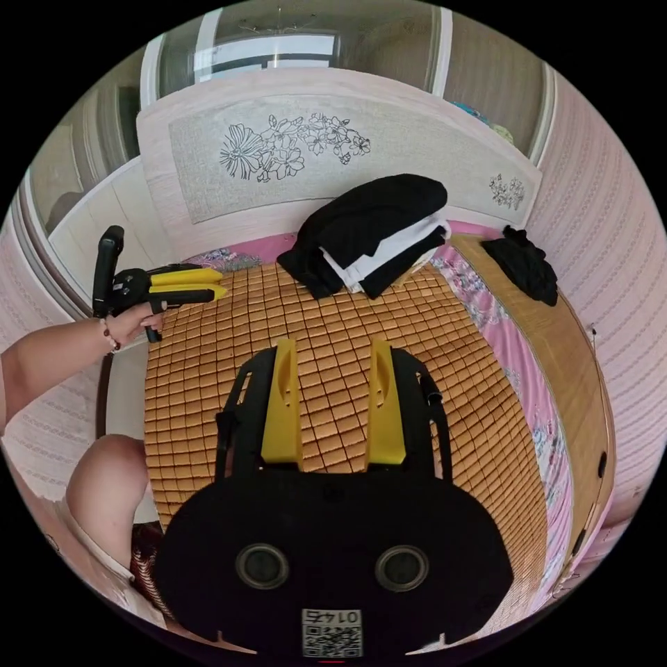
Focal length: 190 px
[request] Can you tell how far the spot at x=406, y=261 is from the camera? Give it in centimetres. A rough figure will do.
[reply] 44 centimetres or so.
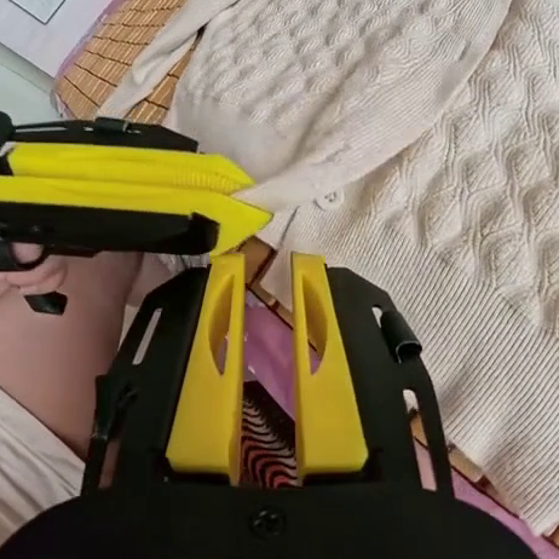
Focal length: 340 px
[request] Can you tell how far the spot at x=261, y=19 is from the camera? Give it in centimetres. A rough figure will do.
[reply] 29 centimetres or so.
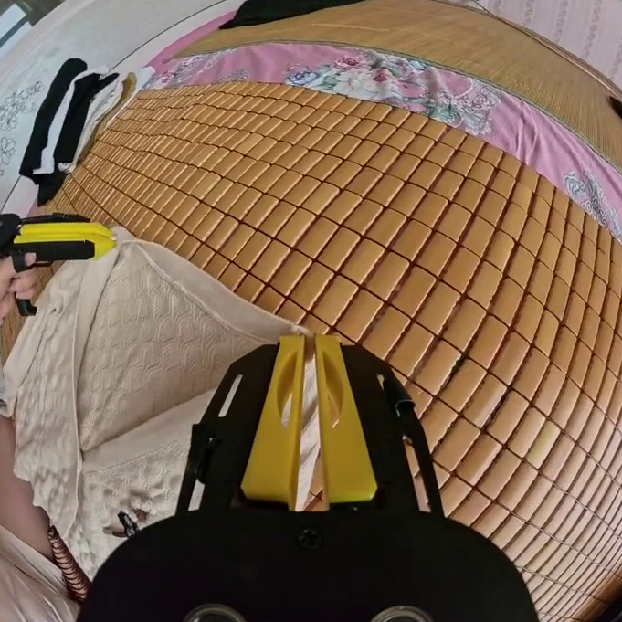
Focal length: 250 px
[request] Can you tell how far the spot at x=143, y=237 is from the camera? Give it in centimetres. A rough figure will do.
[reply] 31 centimetres or so.
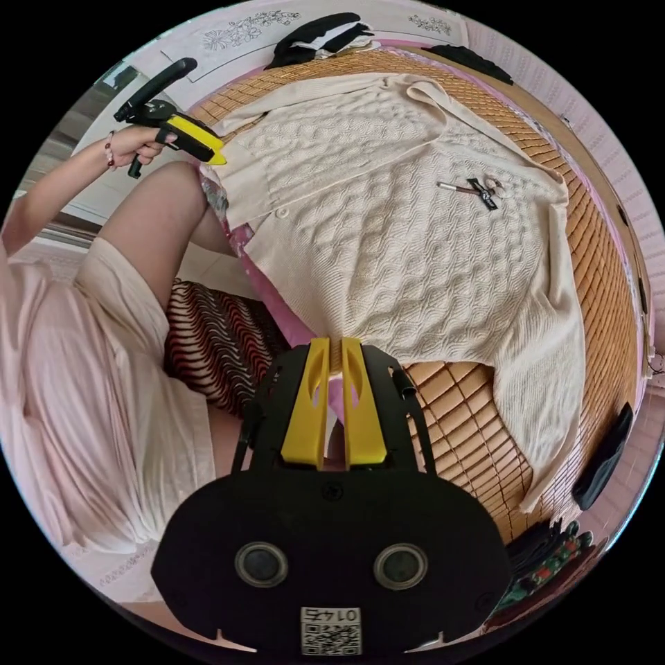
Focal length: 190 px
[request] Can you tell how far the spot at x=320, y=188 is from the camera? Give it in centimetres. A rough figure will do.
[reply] 21 centimetres or so.
